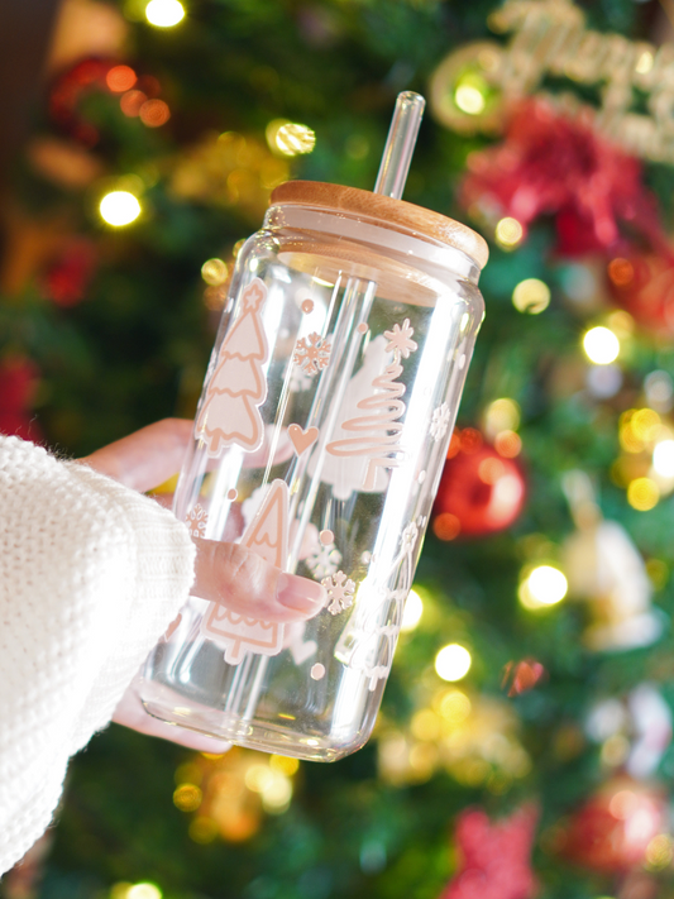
how about the glass straw, is it farther than 90 cm from the camera
No.
Camera-to-wooden lid @ <385, 214> range? Reply in plain English.
The wooden lid @ <385, 214> sits about 35.6 cm away.
How distant is the wooden lid @ <385, 214> from the point at <412, 386>? Reply in plain English.
They're about 5.1 cm apart.
the depth at the point at <385, 515>? Reply in plain English.
It's roughly 37.5 cm from the lens.
I'd like the distance from the camera to the point at <277, 301>. Reply in plain English.
That's 38.1 cm.
Measure the straight-line distance from the glass straw @ <400, 144> to the point at <410, 358>. Reply in plain English.
roughly 6.5 cm
